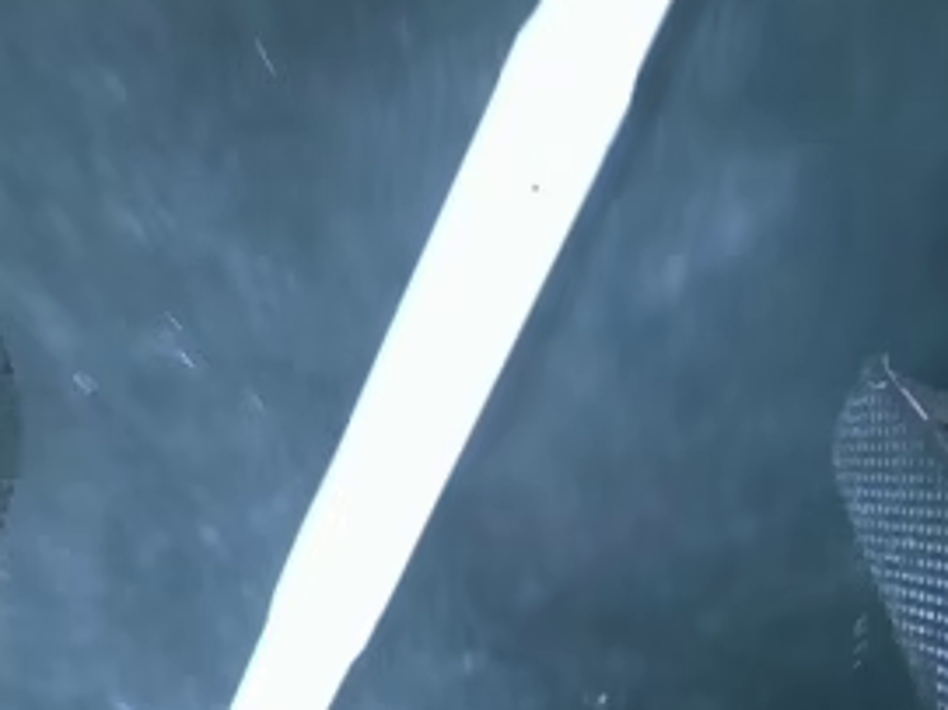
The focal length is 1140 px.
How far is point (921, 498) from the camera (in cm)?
11.1
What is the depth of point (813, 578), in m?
0.18
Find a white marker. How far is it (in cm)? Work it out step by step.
Location: (554, 110)
Edges: (420, 263), (527, 313)
Apparent size = sqrt((527 - 420)^2 + (313 - 263)^2) = 118 px
Actual size: about 1.6 cm
Depth = focal length * actual size / apparent size = 1140 * 1.6 / 118 = 15.5 cm
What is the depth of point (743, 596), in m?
0.18
